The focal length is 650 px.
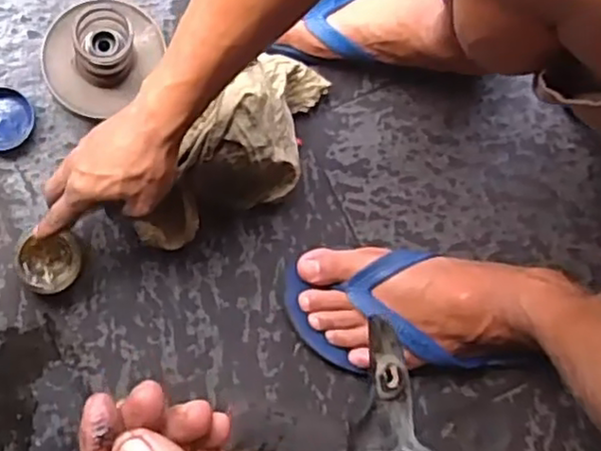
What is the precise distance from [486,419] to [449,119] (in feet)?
0.902

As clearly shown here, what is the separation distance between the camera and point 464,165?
69.8cm

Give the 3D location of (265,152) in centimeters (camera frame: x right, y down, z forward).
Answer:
(-3.2, -6.4, 57.7)

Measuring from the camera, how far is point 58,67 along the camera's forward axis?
0.569 metres

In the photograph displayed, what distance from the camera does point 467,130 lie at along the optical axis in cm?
70.1

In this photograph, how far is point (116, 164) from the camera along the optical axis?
1.535 ft

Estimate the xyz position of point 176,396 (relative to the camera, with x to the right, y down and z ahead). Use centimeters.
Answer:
(-11.5, 15.1, 61.1)

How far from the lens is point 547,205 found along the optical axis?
719 mm

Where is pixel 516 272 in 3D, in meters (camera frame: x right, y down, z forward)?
(0.164, 0.031, 0.605)

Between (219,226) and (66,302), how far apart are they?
0.158 meters

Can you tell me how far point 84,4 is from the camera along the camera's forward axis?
584mm

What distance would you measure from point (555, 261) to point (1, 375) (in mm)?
528

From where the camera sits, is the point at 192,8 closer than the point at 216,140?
Yes

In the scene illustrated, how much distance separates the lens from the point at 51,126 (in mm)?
584

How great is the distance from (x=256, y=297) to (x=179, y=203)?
0.376 ft

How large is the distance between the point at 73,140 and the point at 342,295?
28.3 cm

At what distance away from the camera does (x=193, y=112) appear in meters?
0.457

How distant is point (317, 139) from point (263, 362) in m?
0.215

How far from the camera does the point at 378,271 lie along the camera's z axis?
2.028ft
